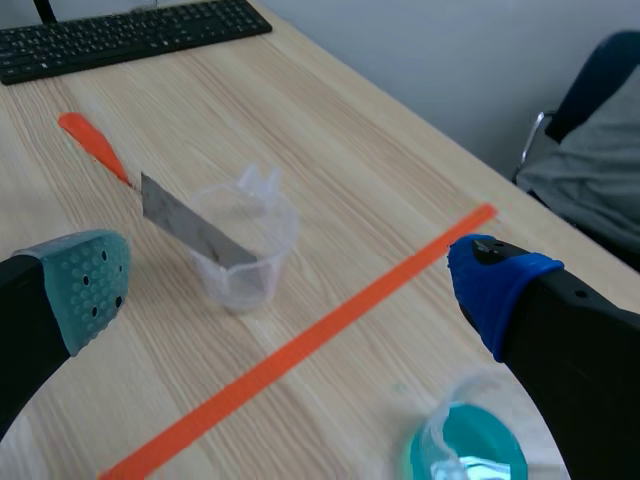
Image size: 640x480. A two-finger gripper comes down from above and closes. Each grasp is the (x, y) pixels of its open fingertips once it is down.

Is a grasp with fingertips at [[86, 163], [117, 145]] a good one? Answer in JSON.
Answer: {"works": true}

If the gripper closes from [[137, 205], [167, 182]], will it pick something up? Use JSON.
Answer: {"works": false, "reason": "misses"}

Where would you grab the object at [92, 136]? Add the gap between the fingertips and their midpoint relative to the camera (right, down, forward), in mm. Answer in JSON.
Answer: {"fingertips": [[85, 164], [118, 144]], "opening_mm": 44, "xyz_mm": [-246, -92, 426]}

